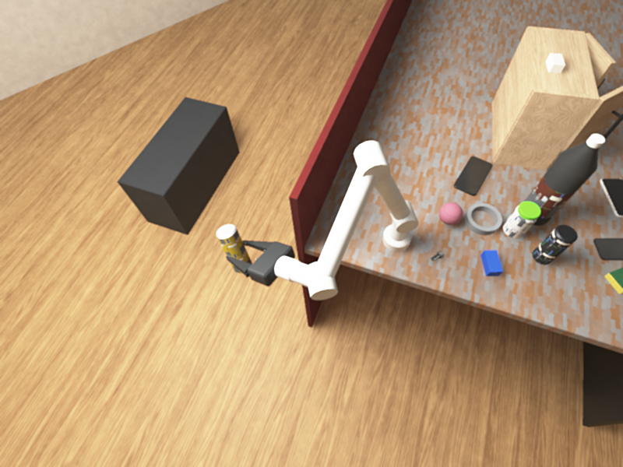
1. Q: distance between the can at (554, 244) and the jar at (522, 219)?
10.1 centimeters
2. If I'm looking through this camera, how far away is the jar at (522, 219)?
101.8 centimeters
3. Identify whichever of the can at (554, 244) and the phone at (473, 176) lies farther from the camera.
The phone
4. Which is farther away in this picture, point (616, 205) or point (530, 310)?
Point (616, 205)
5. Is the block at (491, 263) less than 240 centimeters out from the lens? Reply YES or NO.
YES
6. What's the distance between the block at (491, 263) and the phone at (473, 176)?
32.5 centimeters
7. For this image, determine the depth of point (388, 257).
107.7 centimeters
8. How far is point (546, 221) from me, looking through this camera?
109.6 centimeters
